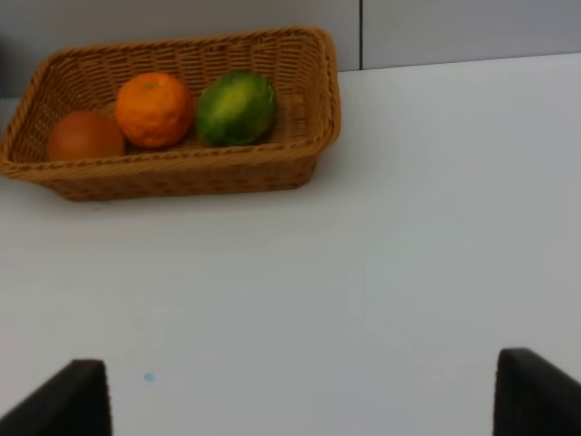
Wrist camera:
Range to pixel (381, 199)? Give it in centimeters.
~52.8cm.

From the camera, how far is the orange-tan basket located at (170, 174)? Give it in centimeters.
~51.0cm.

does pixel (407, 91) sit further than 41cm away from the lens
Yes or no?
Yes.

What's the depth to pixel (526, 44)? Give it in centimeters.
~64.4cm.

